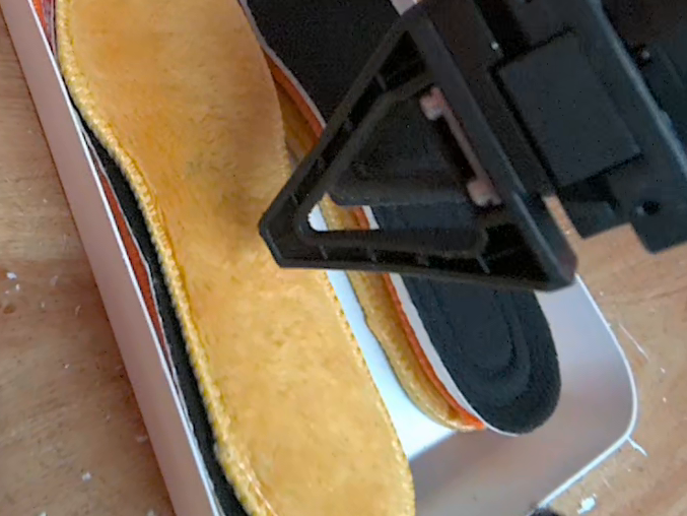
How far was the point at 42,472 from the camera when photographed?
19.1 centimetres

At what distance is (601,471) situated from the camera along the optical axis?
33.4 centimetres

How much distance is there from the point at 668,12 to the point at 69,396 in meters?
0.179

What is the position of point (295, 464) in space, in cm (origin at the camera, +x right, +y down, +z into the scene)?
(-1.5, 5.3, 20.4)

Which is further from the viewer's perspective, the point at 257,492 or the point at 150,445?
the point at 150,445

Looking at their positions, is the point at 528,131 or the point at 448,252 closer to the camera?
the point at 528,131

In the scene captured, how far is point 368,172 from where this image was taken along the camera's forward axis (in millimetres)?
188

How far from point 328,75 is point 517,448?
0.150 m

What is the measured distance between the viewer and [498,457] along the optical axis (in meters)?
0.286

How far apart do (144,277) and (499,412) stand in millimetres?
141

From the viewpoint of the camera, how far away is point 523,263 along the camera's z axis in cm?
17.4

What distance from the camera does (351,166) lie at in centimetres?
18.9

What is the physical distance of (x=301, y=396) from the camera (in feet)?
0.695

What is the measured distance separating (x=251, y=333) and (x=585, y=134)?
0.104 m

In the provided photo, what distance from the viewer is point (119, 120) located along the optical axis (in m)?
0.205

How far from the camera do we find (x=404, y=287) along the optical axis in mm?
264

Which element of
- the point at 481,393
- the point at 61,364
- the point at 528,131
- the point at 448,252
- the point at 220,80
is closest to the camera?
the point at 528,131

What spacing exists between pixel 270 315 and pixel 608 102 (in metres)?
0.108

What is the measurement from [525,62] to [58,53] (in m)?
0.139

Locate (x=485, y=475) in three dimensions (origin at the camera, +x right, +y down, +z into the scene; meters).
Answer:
(0.046, 0.070, 0.278)

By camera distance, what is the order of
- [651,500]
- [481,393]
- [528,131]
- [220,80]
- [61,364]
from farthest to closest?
[651,500] → [481,393] → [220,80] → [61,364] → [528,131]

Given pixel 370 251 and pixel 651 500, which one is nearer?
pixel 370 251

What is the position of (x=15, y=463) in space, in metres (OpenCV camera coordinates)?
(-0.093, 0.056, 0.187)
